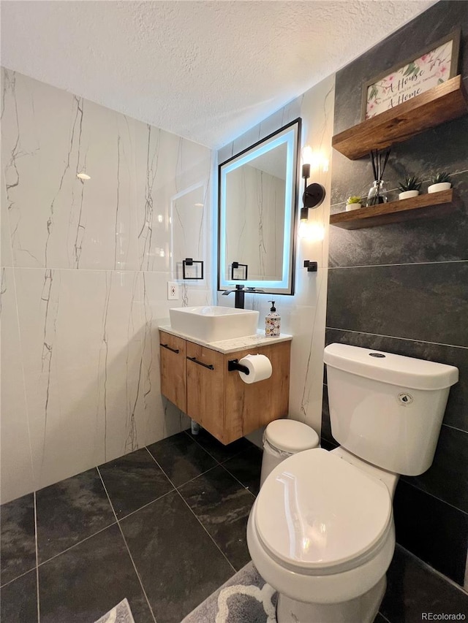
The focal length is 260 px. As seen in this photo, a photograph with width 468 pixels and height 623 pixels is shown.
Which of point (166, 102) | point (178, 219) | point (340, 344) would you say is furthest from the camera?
point (178, 219)

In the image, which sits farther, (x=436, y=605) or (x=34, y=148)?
(x=34, y=148)

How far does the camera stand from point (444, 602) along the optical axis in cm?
94

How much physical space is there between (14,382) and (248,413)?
123 centimetres

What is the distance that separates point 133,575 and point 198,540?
0.92 feet

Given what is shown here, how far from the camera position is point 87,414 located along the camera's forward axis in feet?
5.15

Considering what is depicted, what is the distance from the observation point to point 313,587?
652 millimetres

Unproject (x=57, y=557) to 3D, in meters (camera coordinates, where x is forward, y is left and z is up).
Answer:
(1.09, 0.75, -1.05)

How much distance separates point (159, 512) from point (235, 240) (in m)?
1.71

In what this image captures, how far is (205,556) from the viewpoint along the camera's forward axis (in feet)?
3.59

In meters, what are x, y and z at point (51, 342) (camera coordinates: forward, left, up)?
(1.42, 1.01, -0.17)

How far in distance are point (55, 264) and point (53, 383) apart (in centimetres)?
67

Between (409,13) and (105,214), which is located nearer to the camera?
(409,13)

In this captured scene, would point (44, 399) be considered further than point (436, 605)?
Yes

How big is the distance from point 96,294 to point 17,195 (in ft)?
1.96

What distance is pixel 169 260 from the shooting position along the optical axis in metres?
1.81

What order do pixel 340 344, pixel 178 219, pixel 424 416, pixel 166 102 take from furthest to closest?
1. pixel 178 219
2. pixel 166 102
3. pixel 340 344
4. pixel 424 416

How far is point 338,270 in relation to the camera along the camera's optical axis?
50.4 inches

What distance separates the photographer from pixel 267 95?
4.68ft

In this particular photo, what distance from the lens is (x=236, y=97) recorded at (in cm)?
144

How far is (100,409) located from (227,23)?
2043 mm

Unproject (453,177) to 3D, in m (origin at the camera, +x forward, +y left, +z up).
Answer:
(0.92, -0.79, 0.48)

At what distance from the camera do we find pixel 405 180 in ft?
3.40
